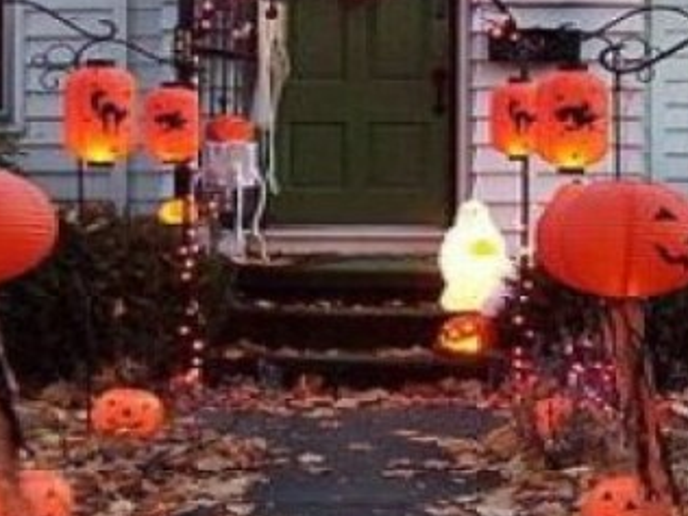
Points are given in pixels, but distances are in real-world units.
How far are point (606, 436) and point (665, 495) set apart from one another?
4.50ft

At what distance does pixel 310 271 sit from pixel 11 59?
9.41ft

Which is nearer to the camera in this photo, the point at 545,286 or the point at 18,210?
the point at 18,210

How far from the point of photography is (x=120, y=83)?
27.5 ft

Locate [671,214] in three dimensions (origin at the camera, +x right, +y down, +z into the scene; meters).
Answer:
(0.86, -0.11, 4.87)

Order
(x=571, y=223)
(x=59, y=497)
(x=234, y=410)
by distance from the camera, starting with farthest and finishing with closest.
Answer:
(x=234, y=410) > (x=59, y=497) > (x=571, y=223)

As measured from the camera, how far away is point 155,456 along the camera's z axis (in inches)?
286

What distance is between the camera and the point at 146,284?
9.03 metres

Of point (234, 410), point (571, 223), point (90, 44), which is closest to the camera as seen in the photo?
point (571, 223)

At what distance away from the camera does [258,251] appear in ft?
35.3

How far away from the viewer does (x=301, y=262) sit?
10.4m

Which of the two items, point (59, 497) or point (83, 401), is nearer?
point (59, 497)

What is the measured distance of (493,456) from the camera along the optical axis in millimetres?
7327

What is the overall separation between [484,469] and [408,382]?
2.23 m

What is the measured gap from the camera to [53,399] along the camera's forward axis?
871 centimetres

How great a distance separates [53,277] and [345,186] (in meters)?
2.78

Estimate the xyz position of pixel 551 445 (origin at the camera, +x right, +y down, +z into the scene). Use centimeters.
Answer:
(78, 70, 694)

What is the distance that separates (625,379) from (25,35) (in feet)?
24.0

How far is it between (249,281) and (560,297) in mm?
2058

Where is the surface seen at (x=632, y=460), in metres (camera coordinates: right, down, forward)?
(0.86, 0.60, 5.52)

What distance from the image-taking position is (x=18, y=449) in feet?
18.4

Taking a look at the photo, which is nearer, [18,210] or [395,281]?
[18,210]

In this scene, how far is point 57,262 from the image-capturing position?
9.06 metres
